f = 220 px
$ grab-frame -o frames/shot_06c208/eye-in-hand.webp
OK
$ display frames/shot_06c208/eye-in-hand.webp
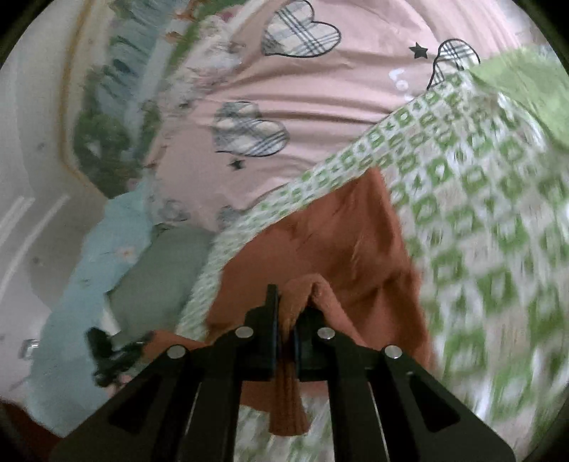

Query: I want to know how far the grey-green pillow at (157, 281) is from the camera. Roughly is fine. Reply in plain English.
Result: 27 inches or so.
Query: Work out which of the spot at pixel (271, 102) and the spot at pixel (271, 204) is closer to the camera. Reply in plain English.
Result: That would be the spot at pixel (271, 102).
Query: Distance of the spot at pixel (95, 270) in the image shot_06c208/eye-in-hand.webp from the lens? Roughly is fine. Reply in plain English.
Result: The depth is 24 inches.
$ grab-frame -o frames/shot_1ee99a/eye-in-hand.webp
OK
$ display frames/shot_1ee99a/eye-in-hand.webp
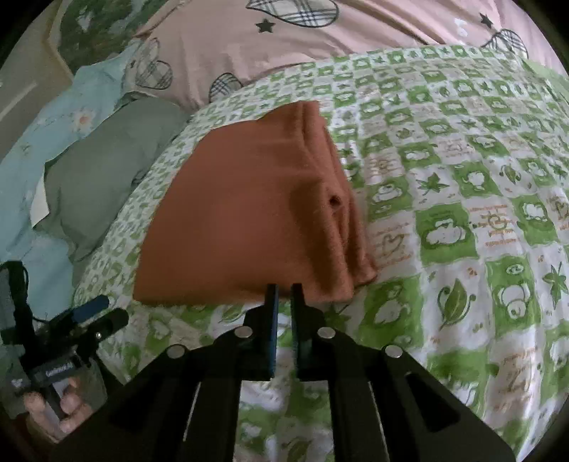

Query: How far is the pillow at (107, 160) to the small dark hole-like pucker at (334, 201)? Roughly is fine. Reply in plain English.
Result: About 23 inches apart.
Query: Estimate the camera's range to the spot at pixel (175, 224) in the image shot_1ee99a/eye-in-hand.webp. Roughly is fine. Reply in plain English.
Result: 8 inches, roughly.
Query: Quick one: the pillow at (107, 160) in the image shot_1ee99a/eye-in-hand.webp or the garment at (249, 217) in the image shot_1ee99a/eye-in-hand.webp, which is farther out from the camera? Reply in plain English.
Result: Looks like the pillow.
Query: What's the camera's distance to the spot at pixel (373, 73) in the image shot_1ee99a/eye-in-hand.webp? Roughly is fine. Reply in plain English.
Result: Somewhere near 12 inches.
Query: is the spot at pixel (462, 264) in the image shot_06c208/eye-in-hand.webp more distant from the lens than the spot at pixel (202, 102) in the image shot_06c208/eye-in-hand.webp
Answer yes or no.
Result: no
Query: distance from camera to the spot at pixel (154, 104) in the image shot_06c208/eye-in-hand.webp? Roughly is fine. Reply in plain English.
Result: Around 27 inches.
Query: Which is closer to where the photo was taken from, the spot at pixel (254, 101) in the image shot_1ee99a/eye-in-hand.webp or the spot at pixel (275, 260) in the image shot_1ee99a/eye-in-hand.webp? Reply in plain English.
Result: The spot at pixel (275, 260) in the image shot_1ee99a/eye-in-hand.webp is in front.
